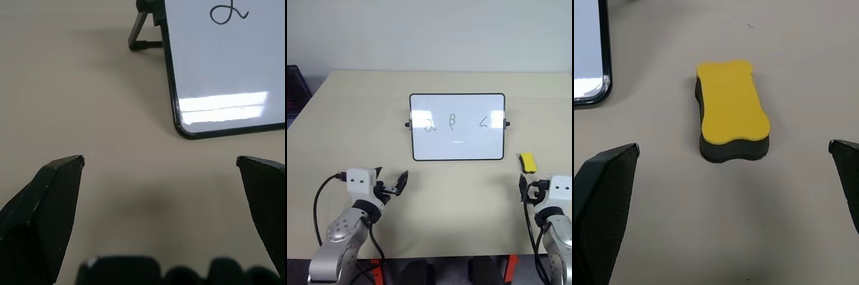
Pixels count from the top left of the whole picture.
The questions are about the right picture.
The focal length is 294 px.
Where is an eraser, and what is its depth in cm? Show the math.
Position in the image: (731, 108)
Edges: (700, 113), (762, 108)
Size in the image = sqrt((762 - 700)**2 + (113 - 108)**2) = 62 px
Real size ~ 3.4 cm
Depth = focal length * real size / size in the image = 294 * 3.4 / 62 = 16.1 cm
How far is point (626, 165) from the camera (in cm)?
9.0
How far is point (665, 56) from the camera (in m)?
0.21
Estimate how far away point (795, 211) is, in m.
0.14
